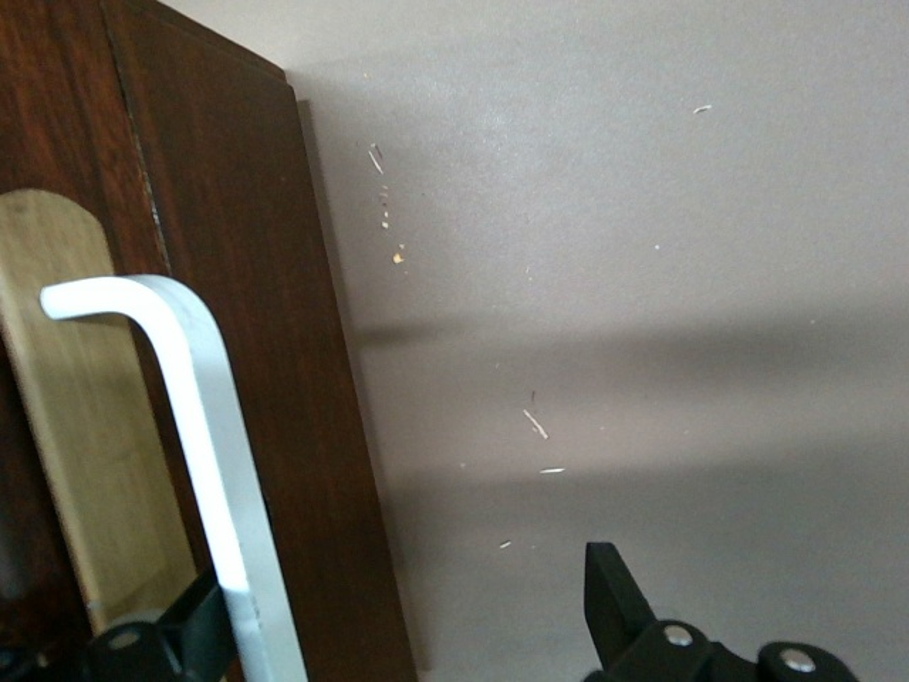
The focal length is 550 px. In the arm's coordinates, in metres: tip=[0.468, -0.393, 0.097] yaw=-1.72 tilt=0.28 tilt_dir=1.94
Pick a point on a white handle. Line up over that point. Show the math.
White handle: at (175, 318)
Going straight down, the gripper lands at: (490, 428)
Error right in the image ≈ -0.040 m
Error up in the image ≈ 0.079 m
Image right, in the arm's axes = (cos(yaw), sin(yaw)) = (cos(-1.72), sin(-1.72)) = (-0.149, -0.989)
Image up, in the arm's axes = (-sin(yaw), cos(yaw)) = (0.989, -0.149)
Move = error right · image right + error up · image up = -0.040 · (-0.149, -0.989) + 0.079 · (0.989, -0.149) = (0.084, 0.028) m
Target = tip + move = (0.468, -0.393) + (0.084, 0.028) = (0.552, -0.365) m
Length of the move = √(0.084² + 0.028²) = 0.089 m
Lined up before moving (within 0.02 m)? 0.089 ≥ 0.02, so no
